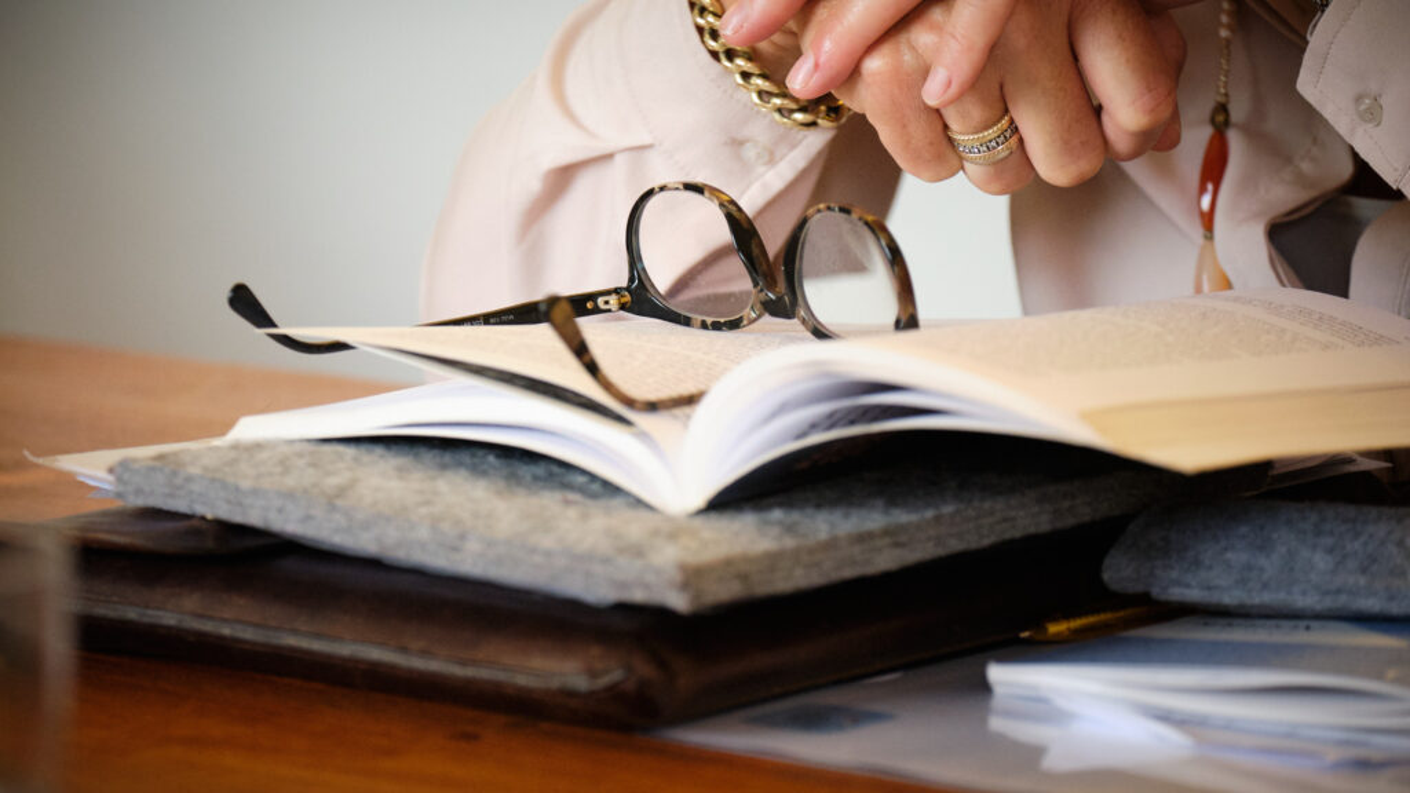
* **the eyeglass lens at (x=694, y=256) depth:** 621 mm
* **the point at (x=1354, y=83) range from camera:** 567 mm
* **nearest to cam (the point at (x=686, y=267)|the point at (x=270, y=613)):** the point at (x=270, y=613)
* **3D dist the point at (x=686, y=267) to the eyeglass lens at (x=694, y=256):** 12 mm
* **depth of the point at (x=1169, y=489):** 407 mm
